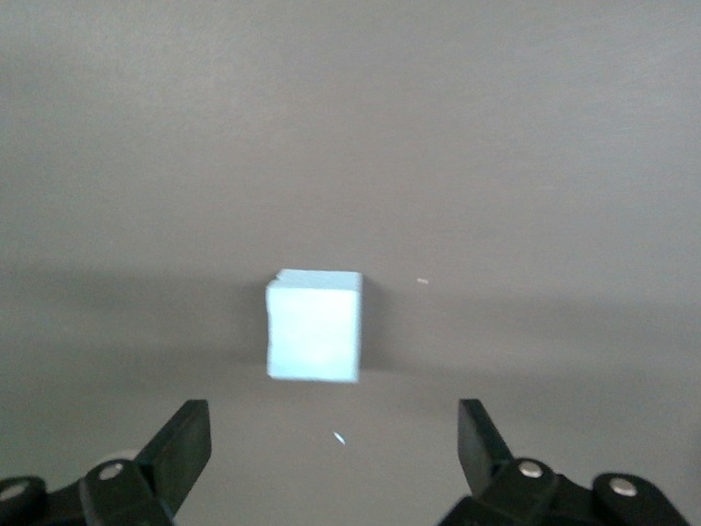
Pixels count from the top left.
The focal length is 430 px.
Q: How far off is point (388, 226) from whoever took this picture, in centimeters? Just the number.
A: 31.8
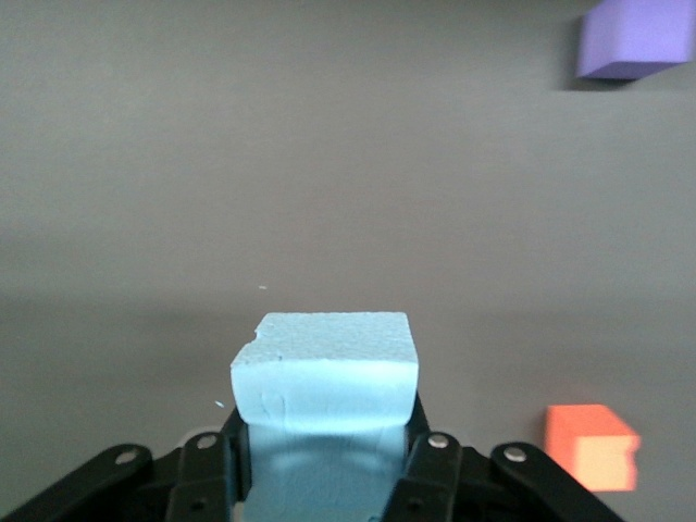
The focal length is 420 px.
Q: How far off is point (610, 53) from whoever took this picture, in centimeters? Just the number.
A: 36.4
